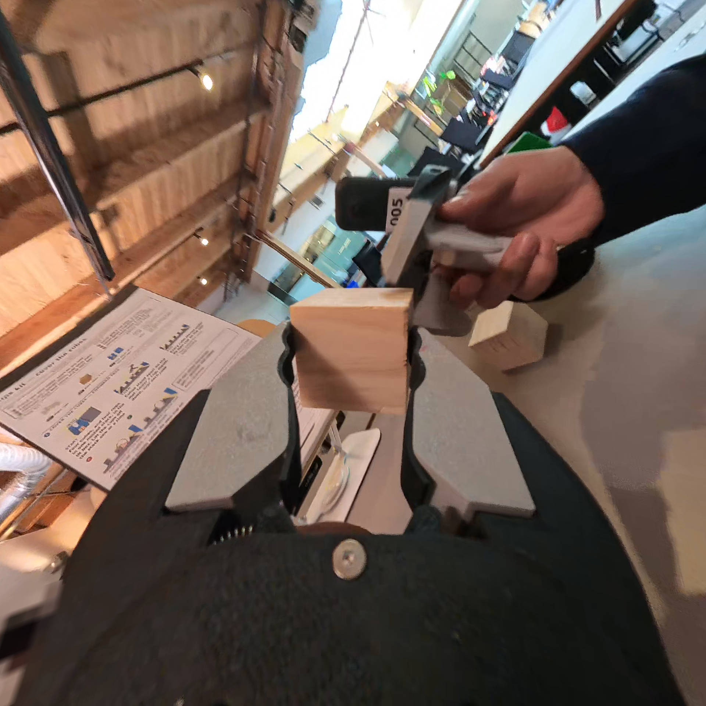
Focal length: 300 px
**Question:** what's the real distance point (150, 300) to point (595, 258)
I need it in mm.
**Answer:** The distance is about 677 millimetres.

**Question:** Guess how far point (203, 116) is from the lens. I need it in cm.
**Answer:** Its depth is about 366.1 centimetres.

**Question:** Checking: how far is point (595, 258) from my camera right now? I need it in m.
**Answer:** I'd say 0.315 metres.

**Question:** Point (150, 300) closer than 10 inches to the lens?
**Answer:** No

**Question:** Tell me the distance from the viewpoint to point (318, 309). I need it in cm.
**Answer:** That's 12.2 centimetres.

